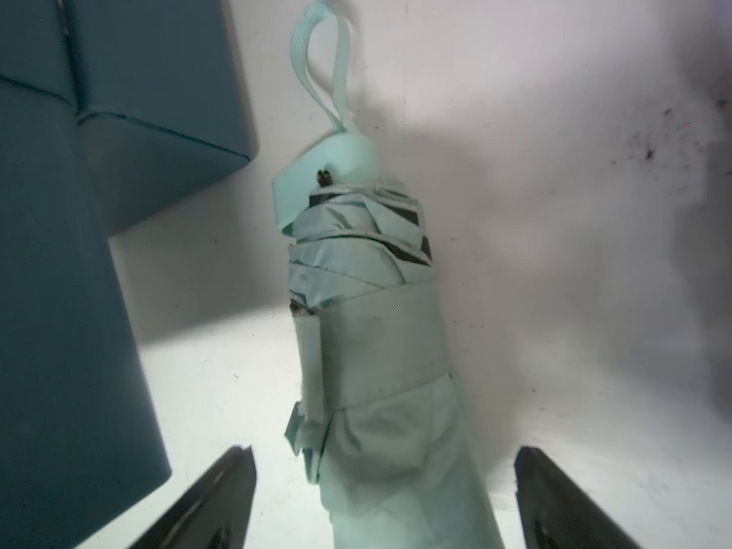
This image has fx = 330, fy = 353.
[request] I need the actual distance from the surface at 259,274 to the surface at 260,179, not the on-screen one. Use a full sentence.
[reply] The surface at 259,274 and the surface at 260,179 are 4.6 centimetres apart.
[request] From where the camera sits, does the surface at 260,179 lie nearer than the surface at 716,310? Write 1 for yes and 0 for no.
[reply] 0
[request] i need the depth for the surface at 108,465
Use a full sentence.
[reply] Looking through the camera, the surface at 108,465 is about 9.6 centimetres away.
[request] nearer the camera? the surface at 87,503 or the surface at 527,262
Use a full sentence.
[reply] Of the surface at 87,503 and the surface at 527,262, the camera is closer to the surface at 87,503.
[request] How much distance separates the camera from the surface at 259,274? Tell me briefly.
[reply] The surface at 259,274 is at a depth of 17.9 centimetres.
[request] Range to the surface at 95,129? Tell me briefly.
[reply] The depth at the surface at 95,129 is 11.8 centimetres.
